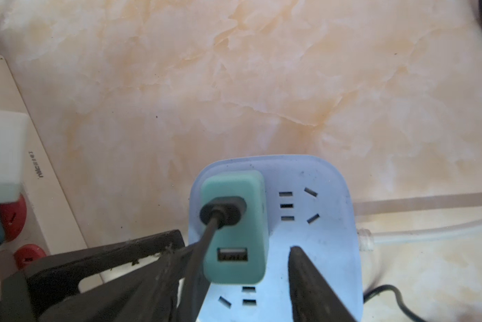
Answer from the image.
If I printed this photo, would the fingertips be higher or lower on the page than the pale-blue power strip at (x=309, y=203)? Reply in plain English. In the photo, the fingertips appear lower than the pale-blue power strip at (x=309, y=203).
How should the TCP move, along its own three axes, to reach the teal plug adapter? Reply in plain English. Along the gripper's own axes, the teal plug adapter is offset from the fingertips by 0.6cm to the right, 1.0cm up and 0.6cm forward.
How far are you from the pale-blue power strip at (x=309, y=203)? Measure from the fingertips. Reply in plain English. The gap from the gripper tips to the pale-blue power strip at (x=309, y=203) is around 6.0cm.
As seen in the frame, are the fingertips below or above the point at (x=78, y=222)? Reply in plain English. The fingertips appear below the point at (x=78, y=222) in the frame.
